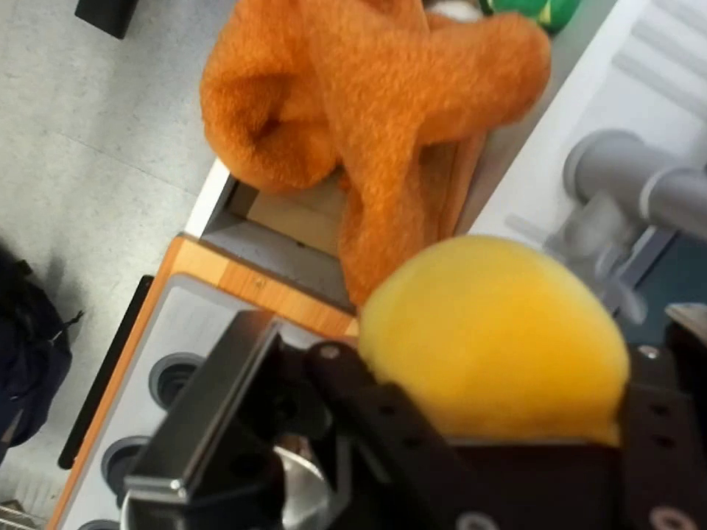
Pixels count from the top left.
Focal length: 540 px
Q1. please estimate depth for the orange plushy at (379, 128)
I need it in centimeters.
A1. 22.9 centimeters.

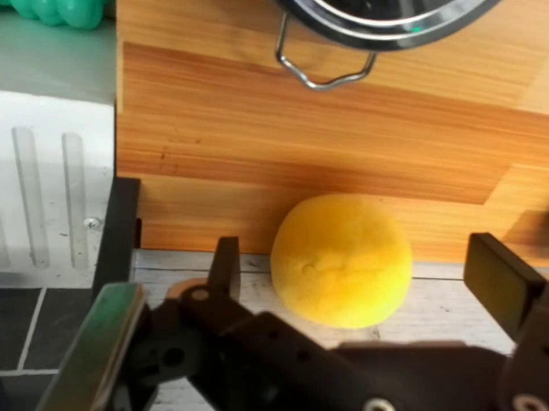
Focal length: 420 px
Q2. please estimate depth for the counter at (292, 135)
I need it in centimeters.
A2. 18.2 centimeters.

